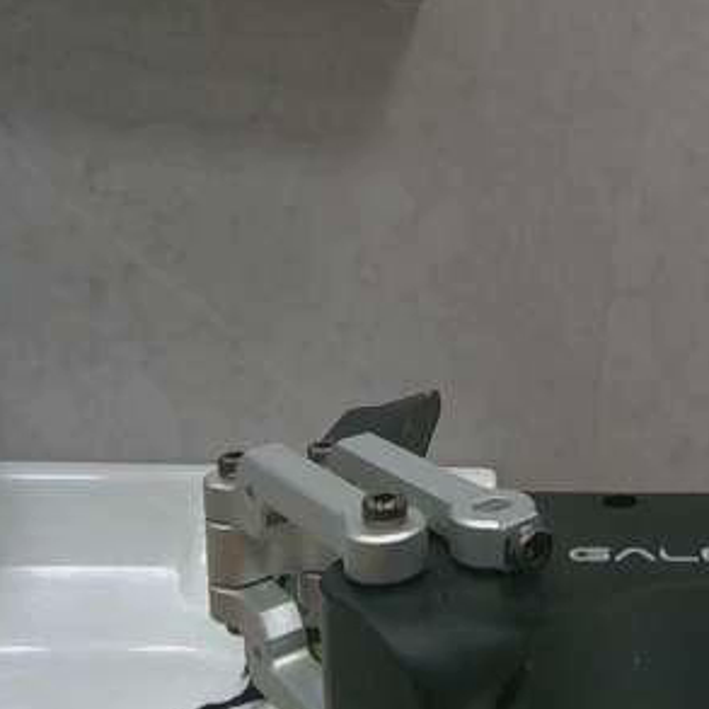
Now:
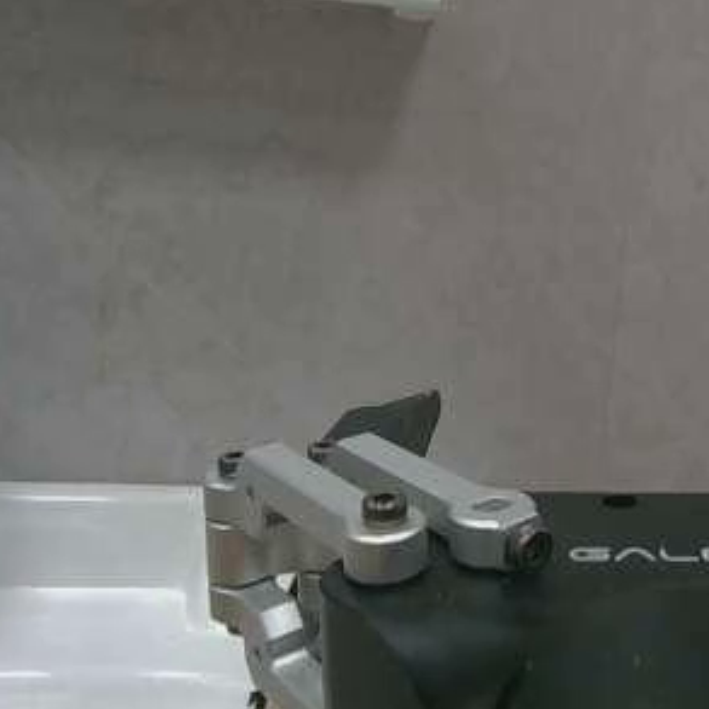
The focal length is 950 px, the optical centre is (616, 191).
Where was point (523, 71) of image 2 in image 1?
[513, 49]
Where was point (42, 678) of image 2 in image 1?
[34, 654]
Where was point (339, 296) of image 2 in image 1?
[330, 274]
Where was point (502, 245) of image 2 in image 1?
[492, 223]
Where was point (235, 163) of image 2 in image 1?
[226, 141]
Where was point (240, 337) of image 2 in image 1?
[231, 316]
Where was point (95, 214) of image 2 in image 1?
[86, 193]
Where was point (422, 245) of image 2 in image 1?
[412, 223]
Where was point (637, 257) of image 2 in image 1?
[627, 235]
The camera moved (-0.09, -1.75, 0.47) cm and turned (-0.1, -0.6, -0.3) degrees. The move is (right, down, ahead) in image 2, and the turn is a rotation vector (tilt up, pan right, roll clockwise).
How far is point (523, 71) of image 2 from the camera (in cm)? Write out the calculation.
In image 1: (513, 49)
Lens distortion: small
Without the rotation = (513, 49) rotated by (0.1, 0.6, 0.3) degrees = (524, 47)
Shift in y = 47 − 71 = -24 px
Pixels from centre = 47 − 191 = -144 px
Depth = (focal length × move down − pixels from centre × move ahead) ÷ shift = (950 × (-1.75) − (-144) × 0.47) ÷ (-24) = (-1662.5 − (-67.68)) ÷ (-24) = -1594.82 ÷ (-24) = 66.5 cm
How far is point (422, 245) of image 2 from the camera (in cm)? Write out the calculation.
In image 1: (412, 223)
Lens distortion: small
Without the rotation = (412, 223) rotated by (0.1, 0.6, 0.3) degrees = (422, 220)
Shift in y = 220 − 245 = -25 px
Pixels from centre = 220 − 191 = 29 px
Depth = (focal length × move down − pixels from centre × move ahead) ÷ shift = (950 × (-1.75) − 29 × 0.47) ÷ (-25) = (-1662.5 − 13.63) ÷ (-25) = -1676.13 ÷ (-25) = 67.0 cm
